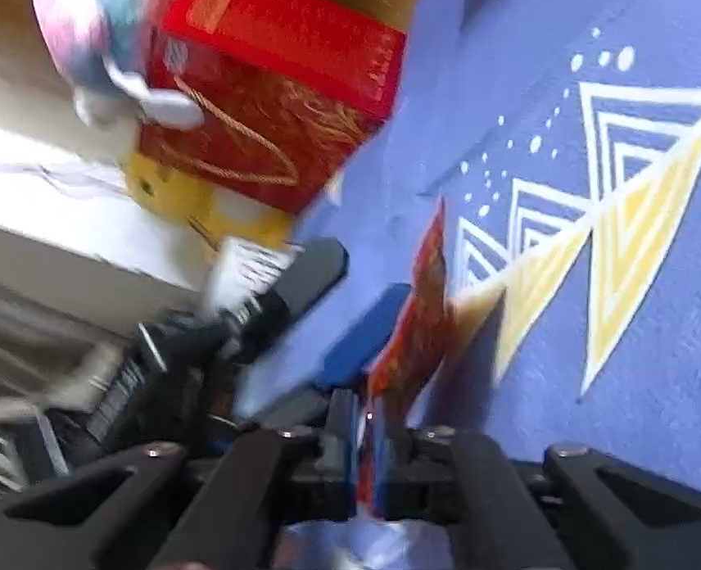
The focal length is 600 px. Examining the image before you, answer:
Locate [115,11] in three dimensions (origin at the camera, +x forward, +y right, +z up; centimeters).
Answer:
(41.4, -18.3, 21.0)

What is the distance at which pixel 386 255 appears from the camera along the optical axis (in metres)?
0.324

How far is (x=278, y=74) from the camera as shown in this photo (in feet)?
1.431

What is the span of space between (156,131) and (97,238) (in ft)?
1.181

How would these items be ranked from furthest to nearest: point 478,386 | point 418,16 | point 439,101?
point 418,16 → point 439,101 → point 478,386

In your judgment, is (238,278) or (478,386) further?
(238,278)

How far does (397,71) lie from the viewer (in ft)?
1.552

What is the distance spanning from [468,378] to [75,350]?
1.188 m

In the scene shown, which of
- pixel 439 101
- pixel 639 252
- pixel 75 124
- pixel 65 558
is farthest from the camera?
pixel 75 124

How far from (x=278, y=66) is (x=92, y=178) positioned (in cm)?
52.9

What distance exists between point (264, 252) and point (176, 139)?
0.137 m

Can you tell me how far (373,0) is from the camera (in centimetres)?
49.5

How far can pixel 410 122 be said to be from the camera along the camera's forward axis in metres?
0.352

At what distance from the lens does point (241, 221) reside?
641 millimetres

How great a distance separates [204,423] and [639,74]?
7.30 inches

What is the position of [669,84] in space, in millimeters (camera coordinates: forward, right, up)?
(133, 80, 50)

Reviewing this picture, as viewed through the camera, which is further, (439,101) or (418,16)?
(418,16)

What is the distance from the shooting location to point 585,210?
161 millimetres

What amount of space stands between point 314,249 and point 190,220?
47.1 centimetres

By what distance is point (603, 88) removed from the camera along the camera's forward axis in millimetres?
163

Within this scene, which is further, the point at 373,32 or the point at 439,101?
the point at 373,32

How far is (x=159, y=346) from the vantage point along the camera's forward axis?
185 millimetres

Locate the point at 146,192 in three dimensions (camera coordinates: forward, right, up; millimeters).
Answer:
(639, -224, 100)
